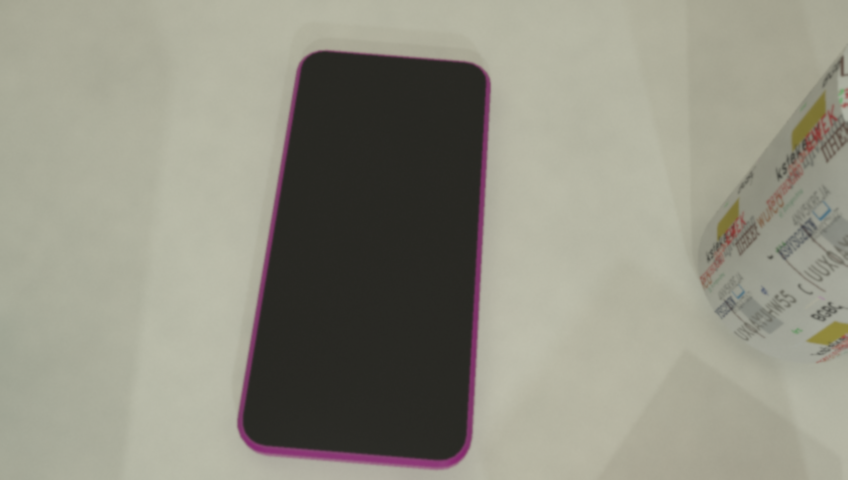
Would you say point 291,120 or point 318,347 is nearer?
point 318,347

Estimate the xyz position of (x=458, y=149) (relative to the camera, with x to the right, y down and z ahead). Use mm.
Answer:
(13, -34, 317)

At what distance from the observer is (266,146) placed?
325mm

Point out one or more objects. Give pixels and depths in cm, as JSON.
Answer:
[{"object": "phone", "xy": [372, 266], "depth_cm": 29.6}]

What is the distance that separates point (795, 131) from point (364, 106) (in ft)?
0.518

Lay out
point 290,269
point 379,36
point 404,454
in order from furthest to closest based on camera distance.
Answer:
point 379,36
point 290,269
point 404,454

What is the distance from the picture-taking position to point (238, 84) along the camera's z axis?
0.336 meters

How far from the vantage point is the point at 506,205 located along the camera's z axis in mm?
317

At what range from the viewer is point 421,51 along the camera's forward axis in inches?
13.60

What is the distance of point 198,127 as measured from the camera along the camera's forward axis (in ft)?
1.074

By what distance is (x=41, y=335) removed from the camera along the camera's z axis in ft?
0.955

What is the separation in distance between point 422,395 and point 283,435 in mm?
47

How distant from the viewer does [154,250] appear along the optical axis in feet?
1.002

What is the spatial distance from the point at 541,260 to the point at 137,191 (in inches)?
6.03

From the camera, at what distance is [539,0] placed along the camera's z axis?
358 mm

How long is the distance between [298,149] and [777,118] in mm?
191

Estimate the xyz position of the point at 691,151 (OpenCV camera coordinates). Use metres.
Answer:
(0.105, -0.035, 0.329)

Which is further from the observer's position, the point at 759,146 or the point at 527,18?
the point at 527,18
